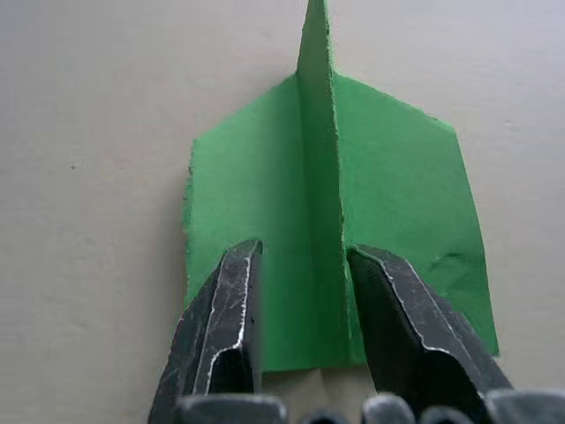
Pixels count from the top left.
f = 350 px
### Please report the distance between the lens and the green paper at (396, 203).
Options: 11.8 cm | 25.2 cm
11.8 cm

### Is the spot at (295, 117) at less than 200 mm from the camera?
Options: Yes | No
Yes

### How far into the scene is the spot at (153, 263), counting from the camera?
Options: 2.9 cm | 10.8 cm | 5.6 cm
10.8 cm

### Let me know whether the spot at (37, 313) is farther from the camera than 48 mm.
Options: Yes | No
Yes

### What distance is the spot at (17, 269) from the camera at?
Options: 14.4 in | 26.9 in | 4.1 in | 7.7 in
4.1 in

